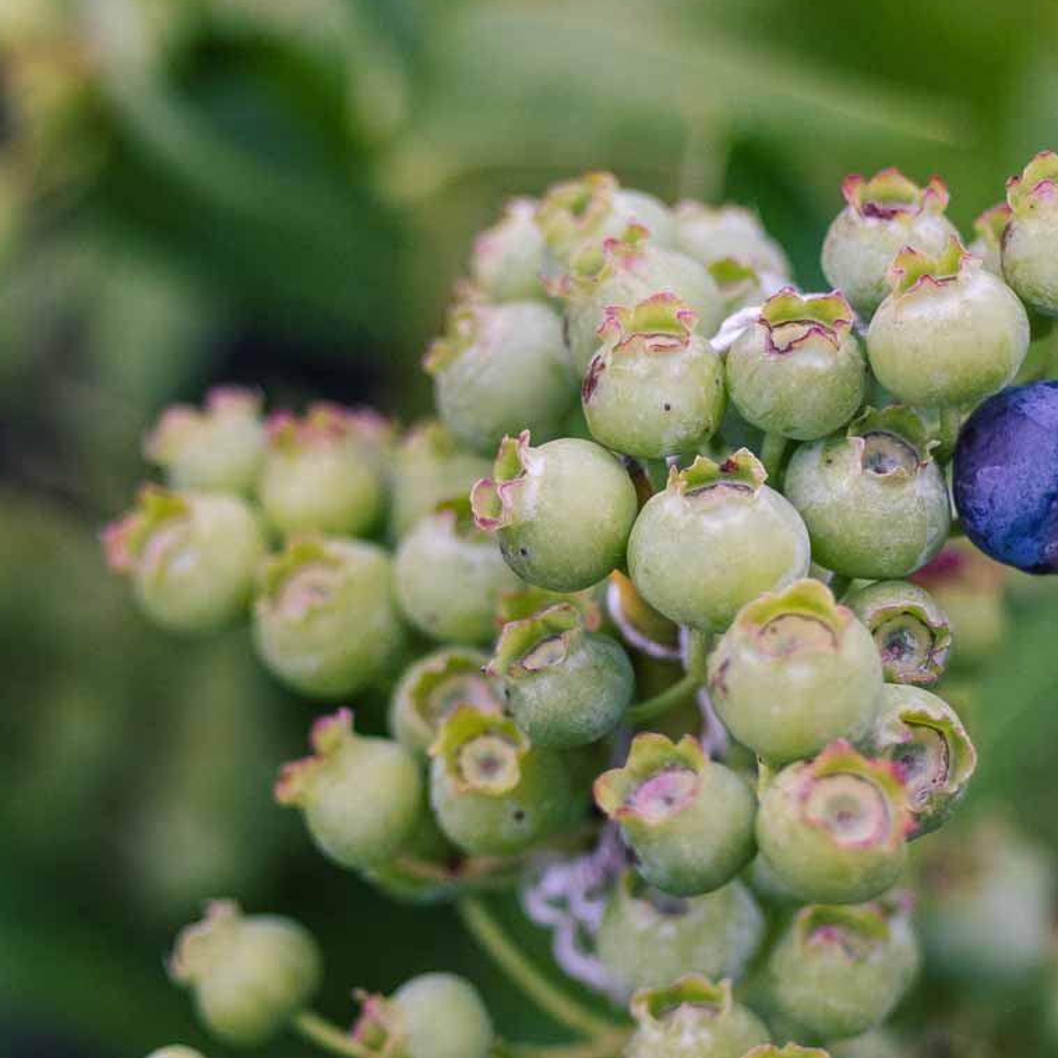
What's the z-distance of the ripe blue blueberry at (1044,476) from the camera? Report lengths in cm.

Measured from the camera, the ripe blue blueberry at (1044,476) is 20.9 centimetres away.

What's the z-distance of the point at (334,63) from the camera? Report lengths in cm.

Measured from the camera, the point at (334,63) is 33.5 centimetres away.

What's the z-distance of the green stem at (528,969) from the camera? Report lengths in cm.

Measured from the camera, the green stem at (528,969) is 23.2 centimetres away.

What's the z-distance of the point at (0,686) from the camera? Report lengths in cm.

Measured from the camera, the point at (0,686) is 44.8 centimetres away.

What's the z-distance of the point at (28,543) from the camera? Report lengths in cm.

Measured from the camera, the point at (28,543) is 45.5 centimetres away.

